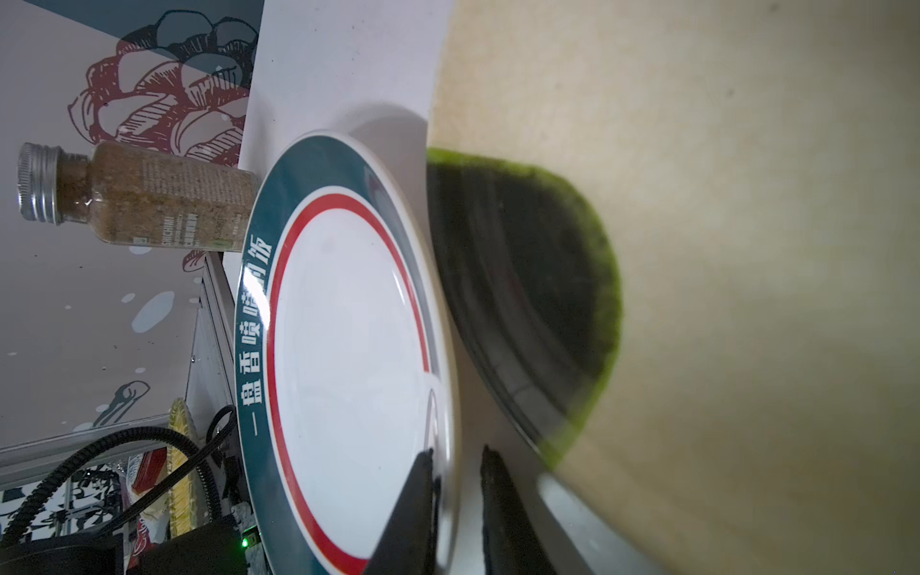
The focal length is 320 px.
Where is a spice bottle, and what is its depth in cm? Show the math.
Location: (135, 200)
Endpoints: (124, 245), (143, 148)
Size in pixels = √((143 − 124)² + (245 − 148)²) = 99 px
Real size ≈ 6.1 cm
Distance from the camera = focal length × real size / size in pixels = 320 × 6.1 / 99 = 19.7 cm
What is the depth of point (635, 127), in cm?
6.2
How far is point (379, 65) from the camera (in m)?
0.136
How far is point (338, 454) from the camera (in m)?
0.151
